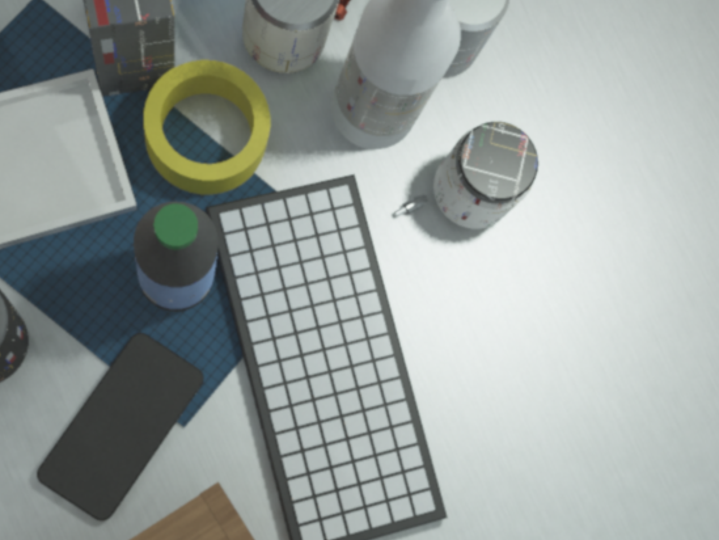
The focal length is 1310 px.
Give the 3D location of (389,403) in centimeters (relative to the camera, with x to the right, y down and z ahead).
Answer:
(2.5, 11.1, 108.6)

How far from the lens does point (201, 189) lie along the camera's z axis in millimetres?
1096

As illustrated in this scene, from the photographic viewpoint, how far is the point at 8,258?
108.0cm

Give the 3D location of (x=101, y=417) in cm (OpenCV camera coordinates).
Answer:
(-20.7, 11.9, 105.8)

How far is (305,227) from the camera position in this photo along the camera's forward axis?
1102 mm

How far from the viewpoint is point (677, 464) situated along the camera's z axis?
1127mm

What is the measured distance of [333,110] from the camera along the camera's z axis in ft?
3.72

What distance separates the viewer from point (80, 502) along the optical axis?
3.424 feet

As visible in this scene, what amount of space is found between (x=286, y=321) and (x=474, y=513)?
22.6 centimetres

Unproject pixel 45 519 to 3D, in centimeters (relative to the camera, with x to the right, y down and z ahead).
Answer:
(-25.0, 19.9, 104.8)

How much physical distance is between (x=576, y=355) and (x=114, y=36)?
0.47 metres

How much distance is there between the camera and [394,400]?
1084 millimetres

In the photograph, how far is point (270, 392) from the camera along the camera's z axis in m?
1.07

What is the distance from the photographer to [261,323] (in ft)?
3.55

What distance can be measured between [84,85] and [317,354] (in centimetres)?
30.1
